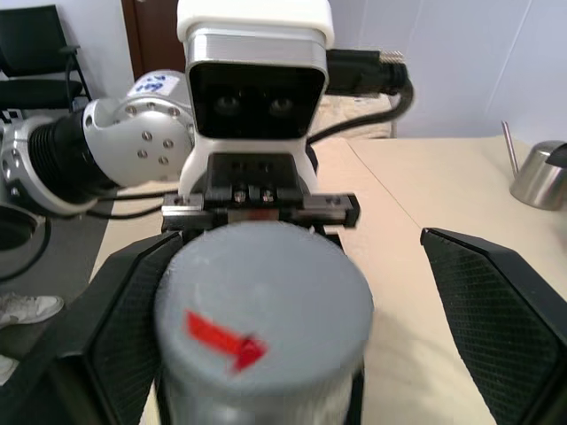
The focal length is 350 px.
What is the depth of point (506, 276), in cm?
6.8
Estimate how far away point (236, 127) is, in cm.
12.9
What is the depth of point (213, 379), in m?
0.064
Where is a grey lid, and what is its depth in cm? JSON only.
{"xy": [272, 281], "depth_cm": 7.7}
